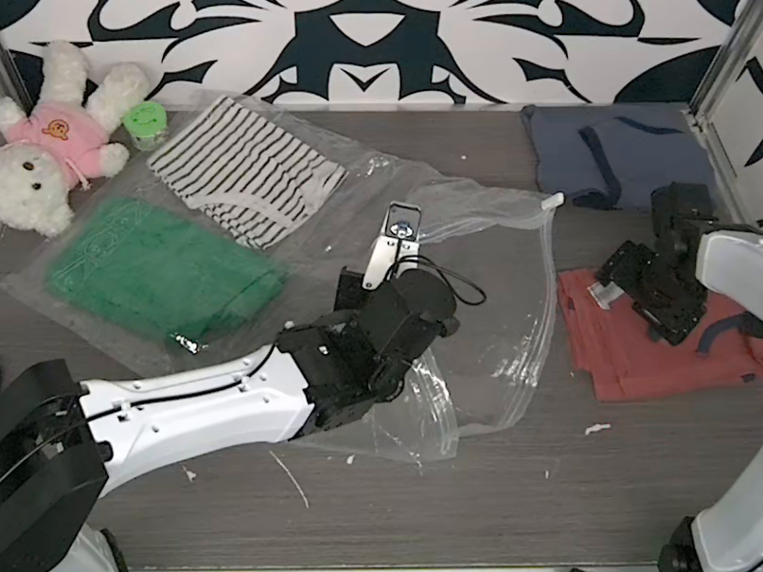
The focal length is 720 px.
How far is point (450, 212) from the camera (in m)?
1.041
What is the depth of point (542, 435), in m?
0.880
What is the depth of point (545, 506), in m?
0.833
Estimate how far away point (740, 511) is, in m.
0.605
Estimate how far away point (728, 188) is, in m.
1.182
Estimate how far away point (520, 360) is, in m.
0.916
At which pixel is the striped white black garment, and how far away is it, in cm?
(263, 182), 111.5 cm
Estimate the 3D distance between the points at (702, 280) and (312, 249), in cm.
50.5
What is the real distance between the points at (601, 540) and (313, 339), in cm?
46.5
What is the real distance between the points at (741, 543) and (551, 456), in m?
0.272
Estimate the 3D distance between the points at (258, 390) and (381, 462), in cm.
31.2
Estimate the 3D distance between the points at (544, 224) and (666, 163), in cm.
36.8
